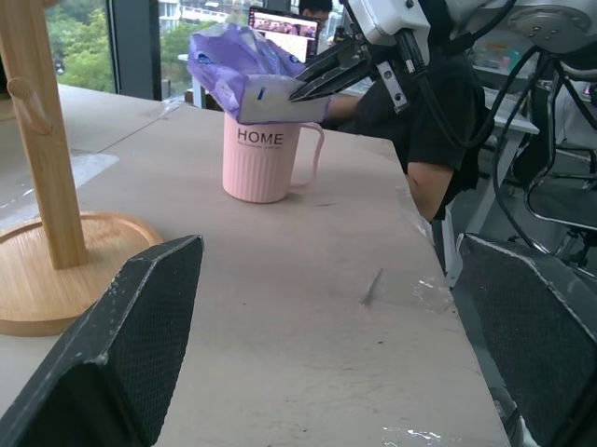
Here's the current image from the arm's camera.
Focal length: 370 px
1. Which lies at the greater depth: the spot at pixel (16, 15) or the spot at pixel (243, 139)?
Of the spot at pixel (16, 15) and the spot at pixel (243, 139), the camera is farther from the spot at pixel (243, 139).
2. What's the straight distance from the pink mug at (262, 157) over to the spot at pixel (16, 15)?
Going straight from the pink mug at (262, 157) to the spot at pixel (16, 15) covers 8.7 inches.
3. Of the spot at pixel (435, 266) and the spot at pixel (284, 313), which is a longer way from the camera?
When the spot at pixel (435, 266) and the spot at pixel (284, 313) are compared by camera distance, the farther is the spot at pixel (435, 266).
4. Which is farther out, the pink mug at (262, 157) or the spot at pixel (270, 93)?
Seen from the camera, of the pink mug at (262, 157) and the spot at pixel (270, 93) the further one is the pink mug at (262, 157).
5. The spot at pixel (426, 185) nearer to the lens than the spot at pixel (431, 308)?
no
